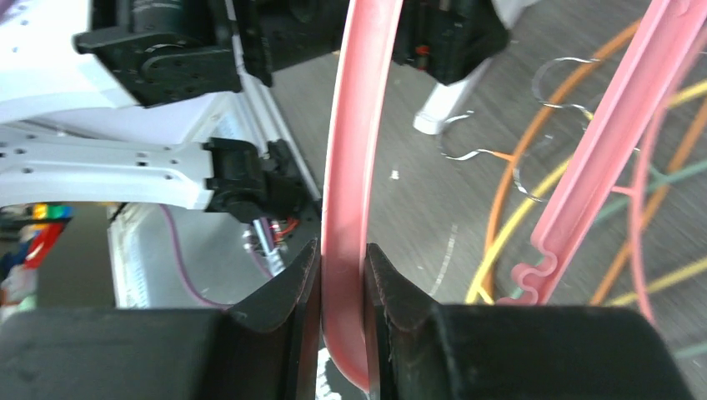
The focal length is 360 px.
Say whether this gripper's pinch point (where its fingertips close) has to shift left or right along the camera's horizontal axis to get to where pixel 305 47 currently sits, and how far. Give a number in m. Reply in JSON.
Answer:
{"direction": "left", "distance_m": 0.026}

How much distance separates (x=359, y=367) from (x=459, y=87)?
0.33 metres

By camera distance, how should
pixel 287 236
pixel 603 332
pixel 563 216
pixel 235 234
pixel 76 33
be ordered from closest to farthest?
pixel 603 332, pixel 563 216, pixel 76 33, pixel 287 236, pixel 235 234

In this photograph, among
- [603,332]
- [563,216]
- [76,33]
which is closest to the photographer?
[603,332]

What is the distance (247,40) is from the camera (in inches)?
9.26

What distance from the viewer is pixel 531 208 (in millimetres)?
337

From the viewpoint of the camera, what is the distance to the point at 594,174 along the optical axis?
4.90 inches

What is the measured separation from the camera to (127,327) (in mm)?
33

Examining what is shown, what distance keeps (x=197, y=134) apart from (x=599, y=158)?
28.32 inches

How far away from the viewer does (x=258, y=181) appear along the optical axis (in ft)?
1.35

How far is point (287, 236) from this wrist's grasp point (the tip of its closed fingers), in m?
0.37

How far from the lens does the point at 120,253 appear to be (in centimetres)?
84.9

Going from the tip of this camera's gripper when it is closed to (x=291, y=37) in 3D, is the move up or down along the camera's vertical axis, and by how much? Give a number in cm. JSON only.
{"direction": "up", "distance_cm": 12.6}

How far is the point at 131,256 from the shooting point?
81.5 cm

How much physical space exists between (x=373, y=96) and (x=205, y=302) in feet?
1.93

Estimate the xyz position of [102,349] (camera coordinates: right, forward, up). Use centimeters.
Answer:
(-2.2, 3.2, -1.3)

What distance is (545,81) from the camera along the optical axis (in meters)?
0.35

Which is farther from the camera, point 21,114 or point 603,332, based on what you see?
point 21,114

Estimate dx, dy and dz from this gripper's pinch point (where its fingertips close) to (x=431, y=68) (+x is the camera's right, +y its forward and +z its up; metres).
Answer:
(0.068, 0.134, 0.125)

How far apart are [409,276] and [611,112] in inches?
11.92

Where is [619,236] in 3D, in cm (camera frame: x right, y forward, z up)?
(22.3, 29.3, -2.6)

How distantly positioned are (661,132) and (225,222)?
57.2cm

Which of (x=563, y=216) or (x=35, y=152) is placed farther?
(x=35, y=152)

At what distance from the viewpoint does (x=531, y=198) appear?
0.33 m

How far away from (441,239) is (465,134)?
0.12 m

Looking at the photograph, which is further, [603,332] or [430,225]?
[430,225]

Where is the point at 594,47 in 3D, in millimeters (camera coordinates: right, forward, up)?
(226, 328, 144)
